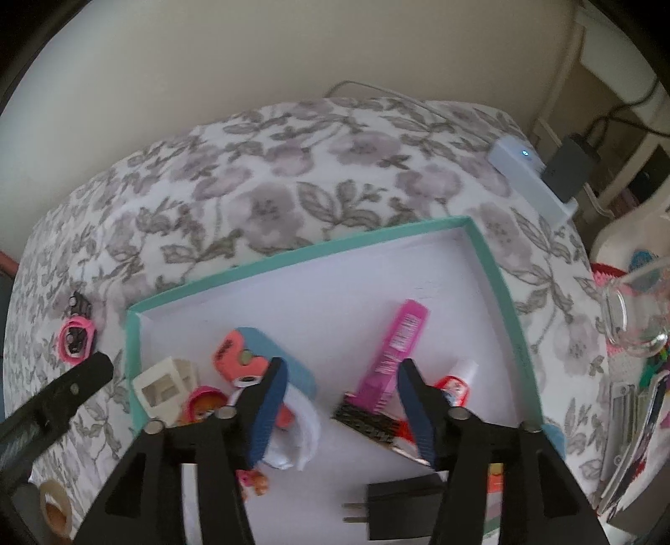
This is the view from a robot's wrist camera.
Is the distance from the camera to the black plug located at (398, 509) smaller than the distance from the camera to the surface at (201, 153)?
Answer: Yes
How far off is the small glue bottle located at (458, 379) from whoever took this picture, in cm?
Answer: Roughly 14.1 cm from the viewpoint.
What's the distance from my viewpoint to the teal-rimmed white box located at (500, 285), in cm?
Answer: The depth is 15.7 cm.
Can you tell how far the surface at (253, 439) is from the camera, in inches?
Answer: The camera is 2.7 in from the surface at (253, 439).
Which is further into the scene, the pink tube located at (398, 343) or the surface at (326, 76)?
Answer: The farther one is the surface at (326, 76).
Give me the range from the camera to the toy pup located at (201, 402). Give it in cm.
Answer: About 13.6 cm from the camera.
